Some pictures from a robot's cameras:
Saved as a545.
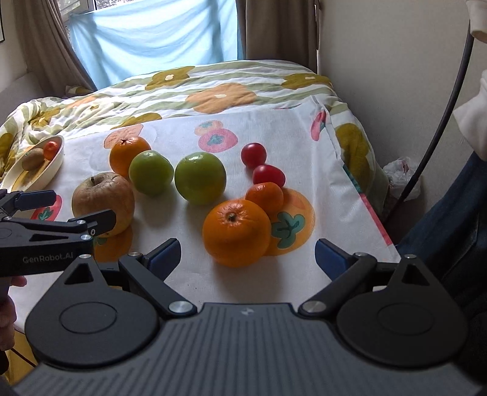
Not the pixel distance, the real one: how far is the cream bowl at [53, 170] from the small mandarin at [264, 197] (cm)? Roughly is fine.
Around 36 centimetres, point to point.
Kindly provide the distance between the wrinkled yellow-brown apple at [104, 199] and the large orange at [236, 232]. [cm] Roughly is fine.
~13 centimetres
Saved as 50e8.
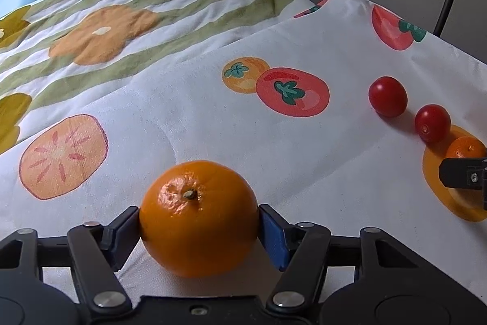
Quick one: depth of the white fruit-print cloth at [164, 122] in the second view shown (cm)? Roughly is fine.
23 centimetres from the camera.
